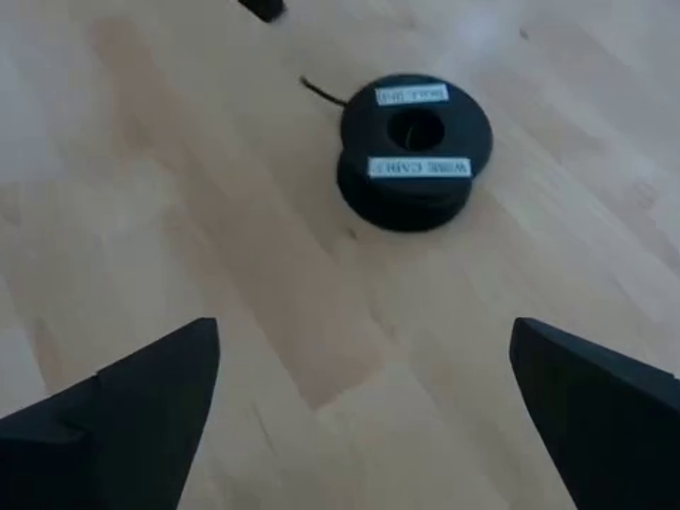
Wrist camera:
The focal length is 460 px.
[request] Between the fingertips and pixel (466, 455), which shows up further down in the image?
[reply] Pixel (466, 455).
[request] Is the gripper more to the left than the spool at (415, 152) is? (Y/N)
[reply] Y.
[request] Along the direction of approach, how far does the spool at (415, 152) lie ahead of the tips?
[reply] 10.5 cm.
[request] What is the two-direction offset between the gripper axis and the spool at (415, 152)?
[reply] 3.0 cm right, then 2.8 cm up.
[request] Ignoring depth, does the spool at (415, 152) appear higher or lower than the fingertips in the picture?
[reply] Higher.
